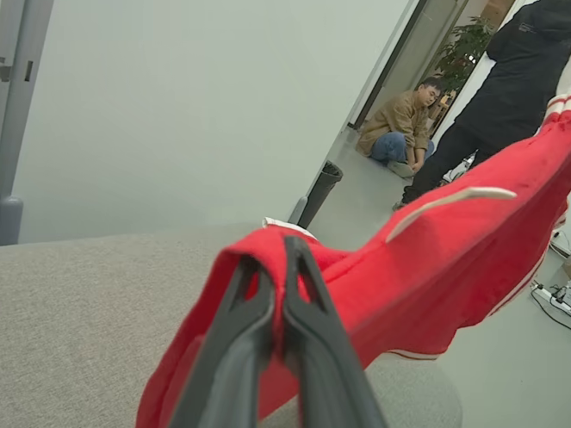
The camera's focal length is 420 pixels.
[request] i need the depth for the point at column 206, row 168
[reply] 103.0 centimetres
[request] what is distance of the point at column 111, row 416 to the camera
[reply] 33.3 centimetres
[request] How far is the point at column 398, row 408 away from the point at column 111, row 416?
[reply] 37.6 centimetres
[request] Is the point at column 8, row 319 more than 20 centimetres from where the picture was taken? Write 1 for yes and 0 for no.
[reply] 1
